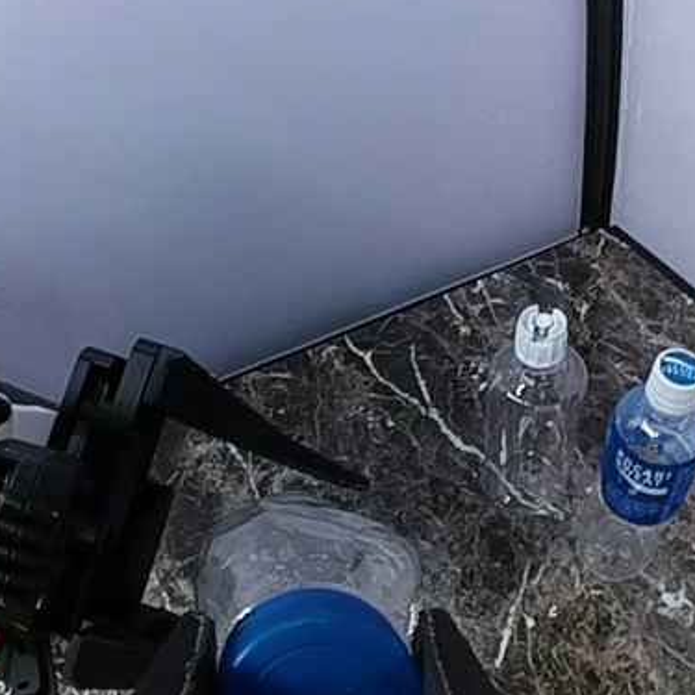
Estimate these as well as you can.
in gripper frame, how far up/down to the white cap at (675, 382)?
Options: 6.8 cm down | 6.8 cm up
6.8 cm down
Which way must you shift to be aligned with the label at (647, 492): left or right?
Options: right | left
right
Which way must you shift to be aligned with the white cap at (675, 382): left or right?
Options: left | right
right
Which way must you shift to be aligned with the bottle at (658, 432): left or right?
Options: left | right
right
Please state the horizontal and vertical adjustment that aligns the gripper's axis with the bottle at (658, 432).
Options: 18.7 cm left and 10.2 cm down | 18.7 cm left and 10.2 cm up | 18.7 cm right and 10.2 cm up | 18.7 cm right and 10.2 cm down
18.7 cm right and 10.2 cm down
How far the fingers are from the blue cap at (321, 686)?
1.7 cm
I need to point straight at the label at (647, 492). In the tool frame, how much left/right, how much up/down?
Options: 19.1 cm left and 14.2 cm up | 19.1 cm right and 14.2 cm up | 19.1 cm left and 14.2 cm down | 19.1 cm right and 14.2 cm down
19.1 cm right and 14.2 cm down
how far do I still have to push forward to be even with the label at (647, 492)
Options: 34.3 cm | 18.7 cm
18.7 cm
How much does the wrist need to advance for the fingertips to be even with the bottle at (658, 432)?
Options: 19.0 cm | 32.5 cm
19.0 cm
